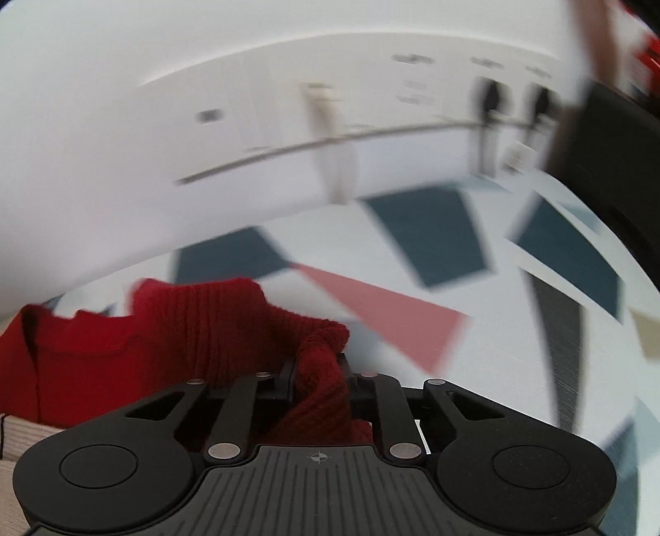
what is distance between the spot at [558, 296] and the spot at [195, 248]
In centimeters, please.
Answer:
That's roughly 30 centimeters.
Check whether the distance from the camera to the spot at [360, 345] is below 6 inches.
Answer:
No
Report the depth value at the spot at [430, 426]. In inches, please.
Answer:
It's 3 inches away.
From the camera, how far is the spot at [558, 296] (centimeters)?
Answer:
Roughly 18 centimeters.
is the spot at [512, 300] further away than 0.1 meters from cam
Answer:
Yes
